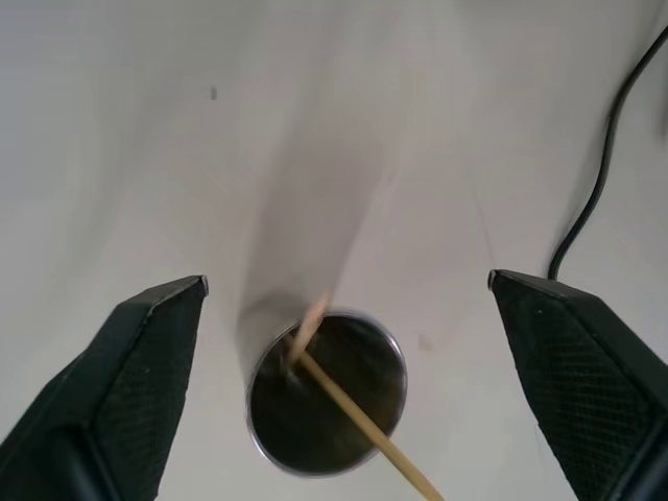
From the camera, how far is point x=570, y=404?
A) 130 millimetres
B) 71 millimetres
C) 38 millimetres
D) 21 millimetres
B) 71 millimetres

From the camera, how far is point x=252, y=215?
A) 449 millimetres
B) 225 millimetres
B) 225 millimetres

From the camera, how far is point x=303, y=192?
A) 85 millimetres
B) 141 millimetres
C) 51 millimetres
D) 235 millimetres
D) 235 millimetres

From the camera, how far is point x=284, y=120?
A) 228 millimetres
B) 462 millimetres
A) 228 millimetres

